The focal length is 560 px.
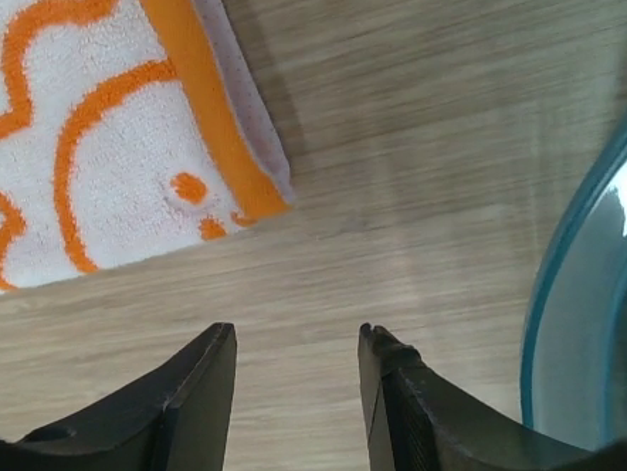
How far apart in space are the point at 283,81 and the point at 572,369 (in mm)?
105

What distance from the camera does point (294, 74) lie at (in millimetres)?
156

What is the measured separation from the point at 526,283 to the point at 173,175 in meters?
0.115

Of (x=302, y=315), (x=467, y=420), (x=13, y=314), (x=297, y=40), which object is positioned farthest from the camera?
(x=13, y=314)

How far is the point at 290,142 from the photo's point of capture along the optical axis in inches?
6.50

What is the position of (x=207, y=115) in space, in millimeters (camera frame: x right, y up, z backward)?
(-30, 33, -158)

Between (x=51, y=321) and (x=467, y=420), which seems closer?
(x=467, y=420)

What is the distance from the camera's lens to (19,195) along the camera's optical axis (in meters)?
0.184

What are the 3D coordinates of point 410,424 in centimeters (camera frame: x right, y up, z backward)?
(1.6, -3.1, -8.9)

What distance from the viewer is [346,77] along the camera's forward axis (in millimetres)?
154

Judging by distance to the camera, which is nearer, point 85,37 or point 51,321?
point 85,37

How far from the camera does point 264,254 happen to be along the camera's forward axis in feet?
0.606

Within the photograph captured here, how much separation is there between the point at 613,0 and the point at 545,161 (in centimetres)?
4.1

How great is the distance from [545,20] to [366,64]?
45 mm

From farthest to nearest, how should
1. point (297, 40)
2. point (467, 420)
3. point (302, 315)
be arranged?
point (302, 315) > point (297, 40) > point (467, 420)

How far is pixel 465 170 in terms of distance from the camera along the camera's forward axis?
0.161 metres

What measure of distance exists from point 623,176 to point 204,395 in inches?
3.13

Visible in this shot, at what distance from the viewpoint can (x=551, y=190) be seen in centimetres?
16.0

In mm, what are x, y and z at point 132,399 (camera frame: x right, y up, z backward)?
(-30, -27, -91)

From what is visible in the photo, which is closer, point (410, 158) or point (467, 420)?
point (467, 420)

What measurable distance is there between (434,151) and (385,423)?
3.18 inches

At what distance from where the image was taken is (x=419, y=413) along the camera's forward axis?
88 mm

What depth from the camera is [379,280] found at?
0.183 m
